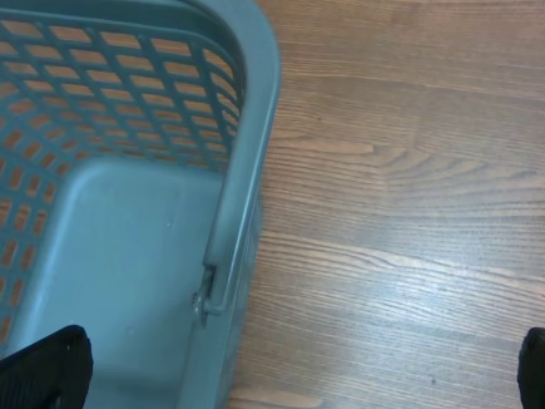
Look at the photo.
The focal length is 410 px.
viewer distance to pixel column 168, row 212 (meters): 0.472
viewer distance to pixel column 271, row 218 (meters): 0.467
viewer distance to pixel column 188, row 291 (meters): 0.447
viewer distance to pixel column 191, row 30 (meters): 0.237
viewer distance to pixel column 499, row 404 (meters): 0.387
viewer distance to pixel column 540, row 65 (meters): 0.475
